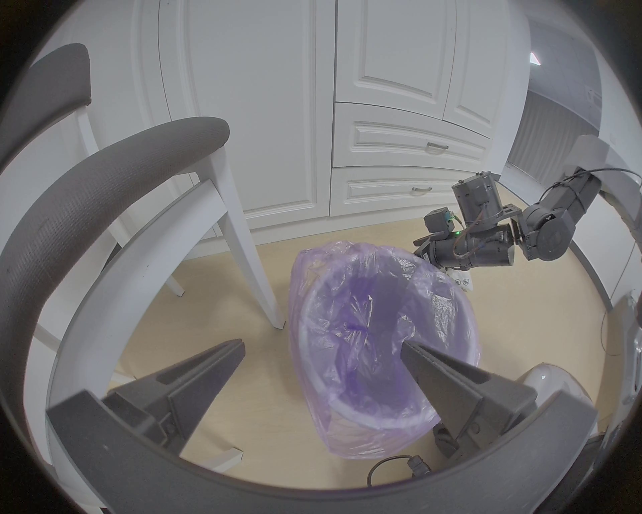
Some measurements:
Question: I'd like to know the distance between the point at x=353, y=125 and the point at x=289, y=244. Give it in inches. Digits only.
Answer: 17.5

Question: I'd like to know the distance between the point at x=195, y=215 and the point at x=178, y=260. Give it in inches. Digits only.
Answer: 1.7

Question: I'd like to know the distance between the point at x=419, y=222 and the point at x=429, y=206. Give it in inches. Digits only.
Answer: 3.5

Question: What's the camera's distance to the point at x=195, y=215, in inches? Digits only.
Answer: 5.0

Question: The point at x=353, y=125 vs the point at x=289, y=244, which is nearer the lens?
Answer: point at x=353, y=125

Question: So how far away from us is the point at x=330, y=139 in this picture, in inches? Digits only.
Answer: 16.4

